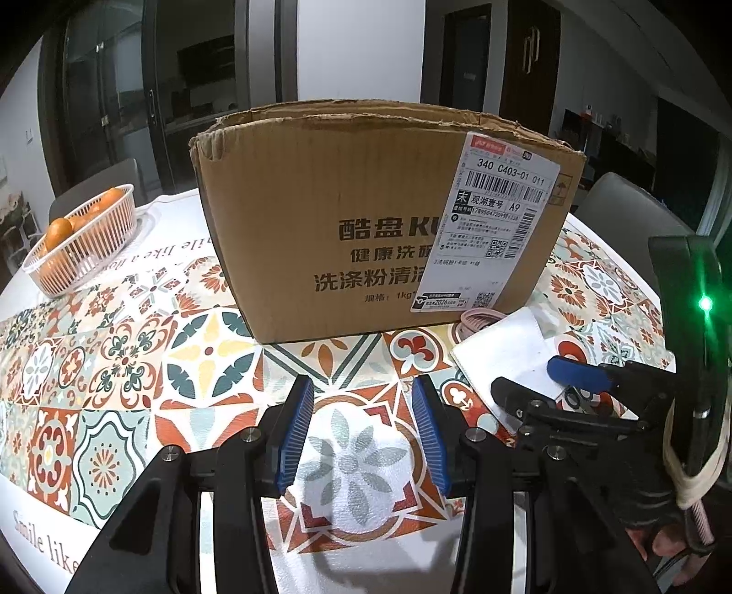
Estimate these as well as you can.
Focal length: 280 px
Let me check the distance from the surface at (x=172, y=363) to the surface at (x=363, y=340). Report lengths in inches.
6.0 inches

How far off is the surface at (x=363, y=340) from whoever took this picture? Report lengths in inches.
8.0 inches

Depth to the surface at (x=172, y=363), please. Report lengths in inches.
7.1 inches

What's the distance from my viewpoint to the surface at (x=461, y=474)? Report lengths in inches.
2.5 inches

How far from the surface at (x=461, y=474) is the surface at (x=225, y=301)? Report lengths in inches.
9.0 inches

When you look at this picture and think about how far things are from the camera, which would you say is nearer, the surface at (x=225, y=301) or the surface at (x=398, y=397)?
the surface at (x=398, y=397)

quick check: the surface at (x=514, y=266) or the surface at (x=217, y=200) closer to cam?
the surface at (x=217, y=200)

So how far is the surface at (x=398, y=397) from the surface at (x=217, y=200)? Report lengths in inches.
6.0 inches

